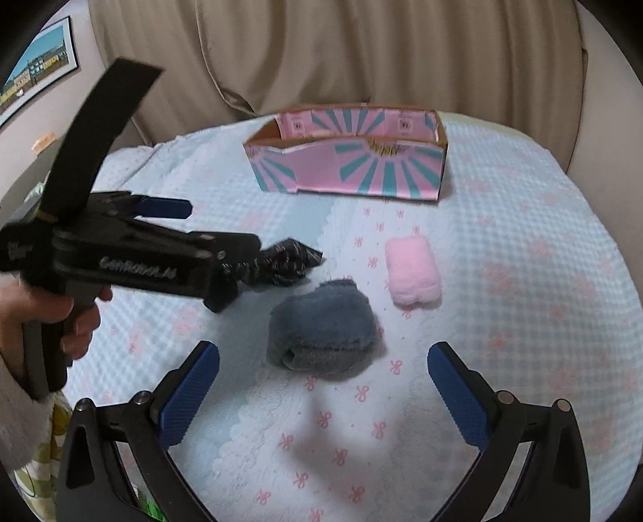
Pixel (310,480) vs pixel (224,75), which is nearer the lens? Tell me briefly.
Of pixel (310,480) and pixel (224,75), nearest the camera position is pixel (310,480).
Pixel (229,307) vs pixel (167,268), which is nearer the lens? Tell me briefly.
Of pixel (229,307) and pixel (167,268), nearest the camera position is pixel (167,268).
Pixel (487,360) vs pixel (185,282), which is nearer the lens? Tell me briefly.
Of pixel (487,360) and pixel (185,282), nearest the camera position is pixel (185,282).
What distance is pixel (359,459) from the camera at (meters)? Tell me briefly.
The distance from the camera to pixel (359,459) is 0.160 metres.
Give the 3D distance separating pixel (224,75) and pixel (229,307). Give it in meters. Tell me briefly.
Pixel (229,307) lies at a distance from pixel (224,75) of about 0.917 metres.
